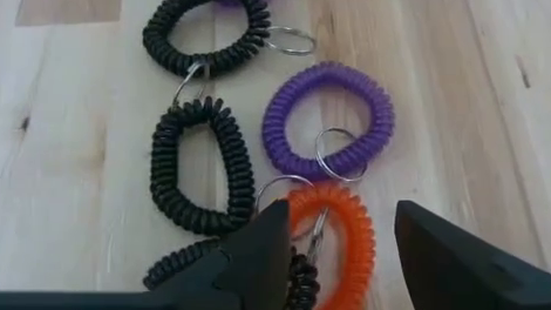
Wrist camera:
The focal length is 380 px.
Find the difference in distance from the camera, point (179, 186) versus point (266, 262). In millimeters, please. 79 mm.
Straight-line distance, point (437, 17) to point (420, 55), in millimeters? 25 mm.
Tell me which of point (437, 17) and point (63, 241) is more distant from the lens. Point (437, 17).
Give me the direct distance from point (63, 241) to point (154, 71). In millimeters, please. 76 mm.
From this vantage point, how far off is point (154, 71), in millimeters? 170 mm.
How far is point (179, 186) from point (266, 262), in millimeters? 86 mm.
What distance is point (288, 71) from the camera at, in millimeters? 167 mm.
